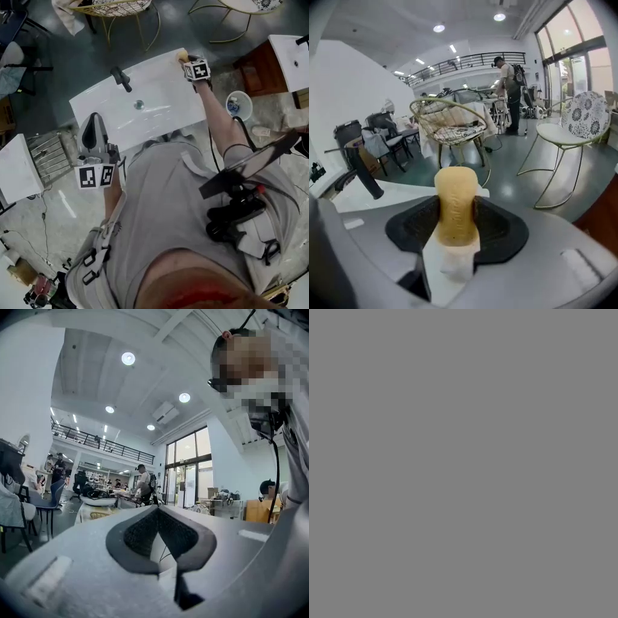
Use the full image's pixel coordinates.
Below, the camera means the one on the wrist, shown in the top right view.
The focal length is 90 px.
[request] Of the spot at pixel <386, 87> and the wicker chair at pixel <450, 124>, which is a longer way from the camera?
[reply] spot at pixel <386, 87>
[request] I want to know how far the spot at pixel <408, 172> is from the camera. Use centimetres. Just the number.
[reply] 116
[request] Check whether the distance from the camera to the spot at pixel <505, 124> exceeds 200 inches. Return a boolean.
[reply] False
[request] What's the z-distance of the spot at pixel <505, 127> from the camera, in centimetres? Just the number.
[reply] 222
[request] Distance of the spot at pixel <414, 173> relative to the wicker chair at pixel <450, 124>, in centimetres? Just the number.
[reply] 83
